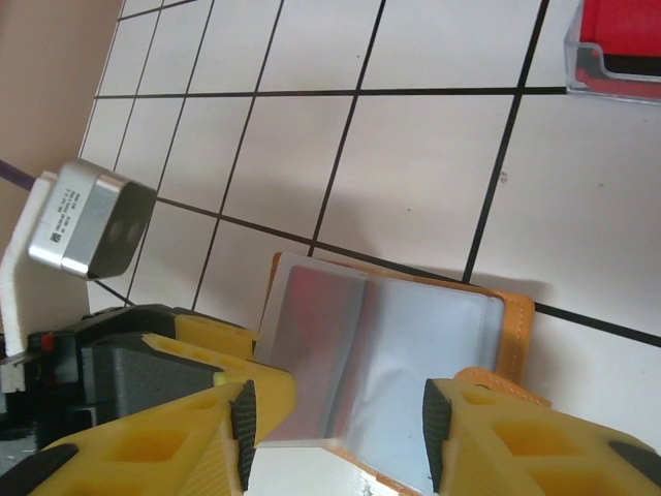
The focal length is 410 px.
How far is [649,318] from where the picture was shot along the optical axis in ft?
0.510

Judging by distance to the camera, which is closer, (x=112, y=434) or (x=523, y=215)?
(x=112, y=434)

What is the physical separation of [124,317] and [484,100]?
0.206m

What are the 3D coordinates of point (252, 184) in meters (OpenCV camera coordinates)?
(-0.058, -0.050, 0.303)

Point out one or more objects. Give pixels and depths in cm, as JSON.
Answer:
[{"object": "red tint", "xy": [325, 309], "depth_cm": 20.5}, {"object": "holder", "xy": [413, 351], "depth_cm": 19.7}]

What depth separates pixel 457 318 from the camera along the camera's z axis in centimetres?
18.8

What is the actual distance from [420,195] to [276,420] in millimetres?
134

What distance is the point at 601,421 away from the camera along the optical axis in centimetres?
15.9

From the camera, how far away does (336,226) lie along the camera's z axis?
25.1 cm

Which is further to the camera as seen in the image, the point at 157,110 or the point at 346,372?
the point at 157,110

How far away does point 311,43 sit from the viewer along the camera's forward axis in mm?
291

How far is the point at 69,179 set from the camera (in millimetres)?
147

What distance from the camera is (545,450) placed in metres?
0.071

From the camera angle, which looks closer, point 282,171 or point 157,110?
point 282,171

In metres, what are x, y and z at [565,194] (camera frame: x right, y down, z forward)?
(0.104, -0.026, 0.180)

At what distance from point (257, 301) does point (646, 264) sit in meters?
0.214

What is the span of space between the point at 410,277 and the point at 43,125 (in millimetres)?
528

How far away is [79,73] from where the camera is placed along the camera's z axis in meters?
0.522
